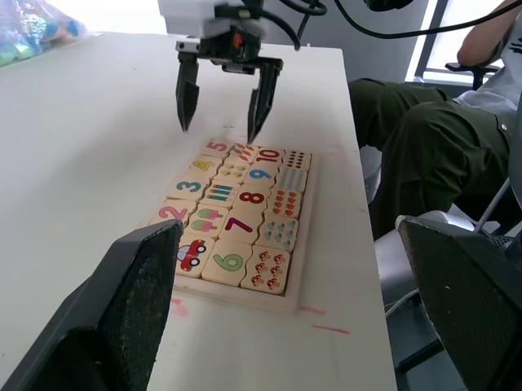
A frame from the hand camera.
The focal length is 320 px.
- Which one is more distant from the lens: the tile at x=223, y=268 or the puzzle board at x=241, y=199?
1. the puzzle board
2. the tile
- 1
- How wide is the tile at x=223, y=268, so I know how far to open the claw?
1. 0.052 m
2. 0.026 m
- 2
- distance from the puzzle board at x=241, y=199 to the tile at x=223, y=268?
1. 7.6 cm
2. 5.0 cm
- 1
